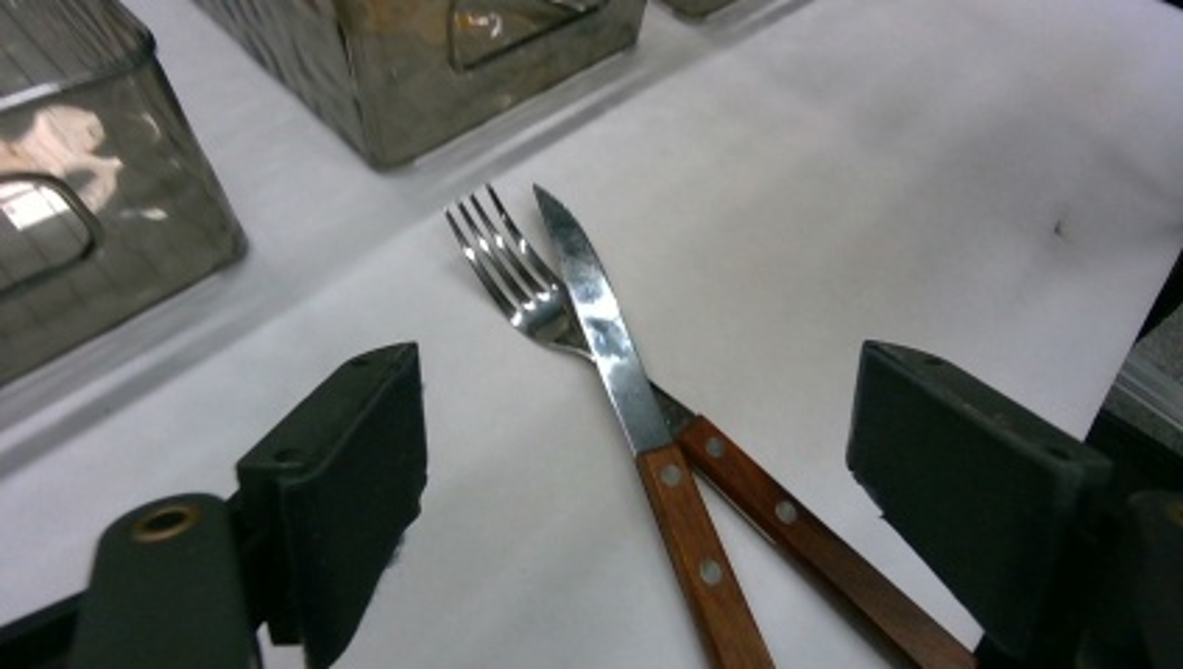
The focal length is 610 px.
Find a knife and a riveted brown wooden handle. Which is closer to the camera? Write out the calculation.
Knife: at (676, 439), depth ≈ 18.2 cm
Riveted brown wooden handle: at (729, 634), depth ≈ 15.3 cm
Depths: 15.3 < 18.2
Closer: riveted brown wooden handle
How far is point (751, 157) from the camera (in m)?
0.263
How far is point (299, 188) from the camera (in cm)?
22.1
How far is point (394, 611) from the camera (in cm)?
15.5
